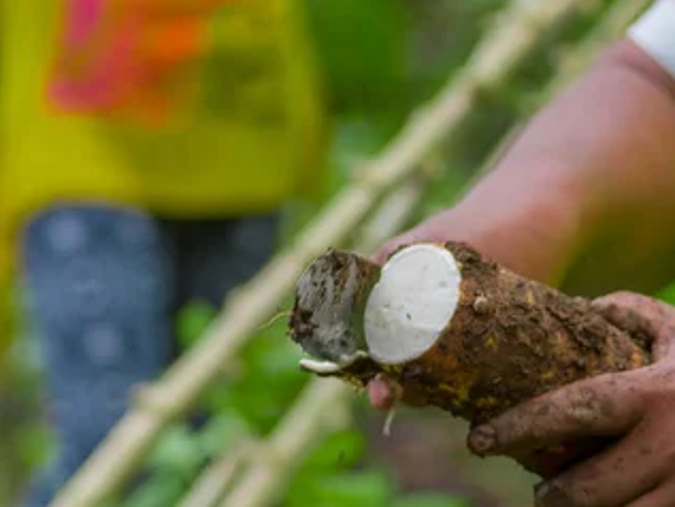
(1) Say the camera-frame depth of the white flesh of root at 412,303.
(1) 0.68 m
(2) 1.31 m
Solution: (2)
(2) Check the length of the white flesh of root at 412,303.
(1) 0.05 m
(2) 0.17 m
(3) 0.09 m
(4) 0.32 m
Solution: (1)
